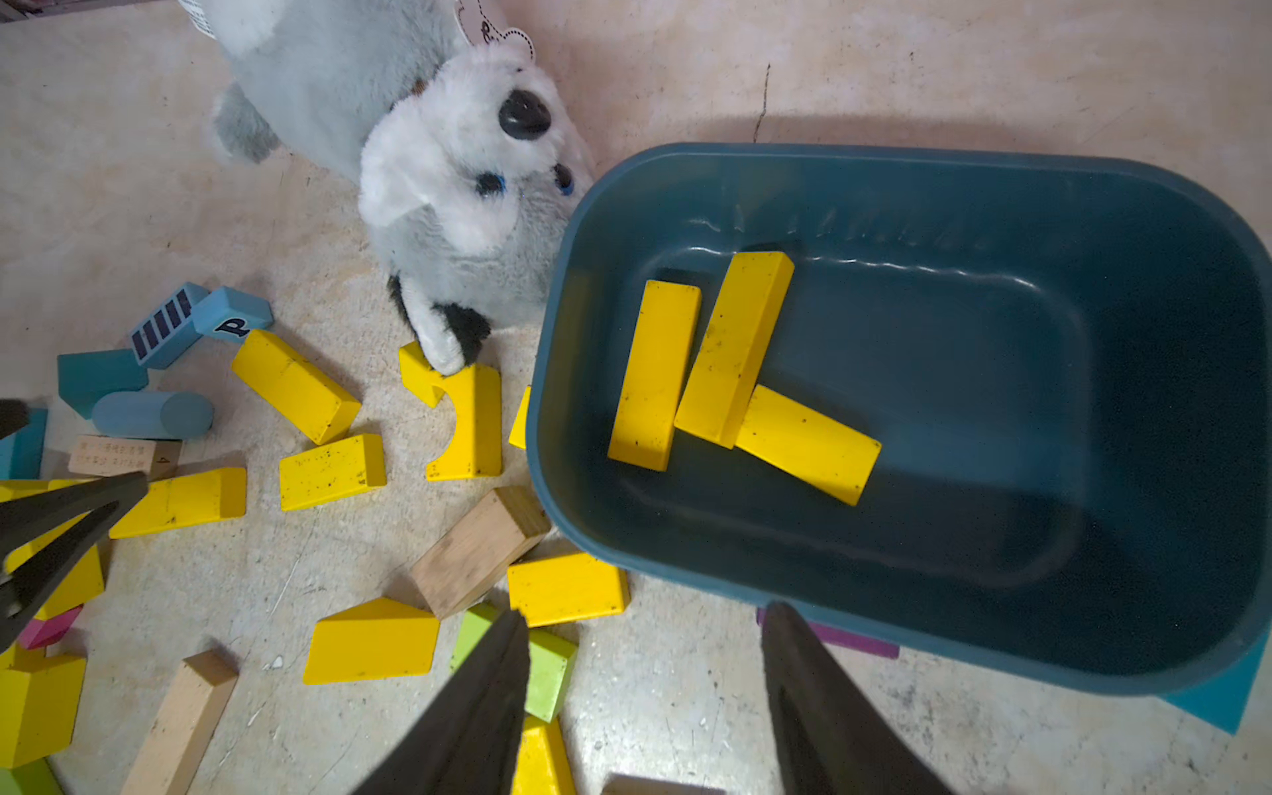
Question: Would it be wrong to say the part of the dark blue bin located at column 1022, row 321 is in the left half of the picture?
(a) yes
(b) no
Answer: a

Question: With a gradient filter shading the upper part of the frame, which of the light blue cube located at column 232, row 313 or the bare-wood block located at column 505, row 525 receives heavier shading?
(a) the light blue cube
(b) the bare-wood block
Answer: a

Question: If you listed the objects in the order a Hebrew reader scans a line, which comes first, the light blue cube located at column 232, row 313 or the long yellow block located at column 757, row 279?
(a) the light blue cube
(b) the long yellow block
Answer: b

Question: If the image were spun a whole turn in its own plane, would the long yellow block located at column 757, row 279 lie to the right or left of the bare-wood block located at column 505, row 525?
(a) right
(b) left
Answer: a

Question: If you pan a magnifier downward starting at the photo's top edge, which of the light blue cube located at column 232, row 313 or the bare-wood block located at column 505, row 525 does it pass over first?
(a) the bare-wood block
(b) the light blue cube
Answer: b

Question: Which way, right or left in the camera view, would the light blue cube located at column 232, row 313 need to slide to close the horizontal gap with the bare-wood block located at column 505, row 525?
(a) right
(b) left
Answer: a

